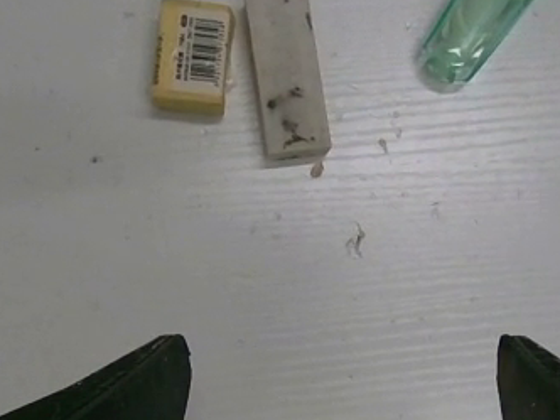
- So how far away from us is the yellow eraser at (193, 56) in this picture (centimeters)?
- Approximately 20.3 cm
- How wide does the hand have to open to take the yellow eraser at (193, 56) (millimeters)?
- Approximately 22 mm
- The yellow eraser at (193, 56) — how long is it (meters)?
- Approximately 0.034 m
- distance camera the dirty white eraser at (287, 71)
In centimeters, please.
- Approximately 21.0 cm
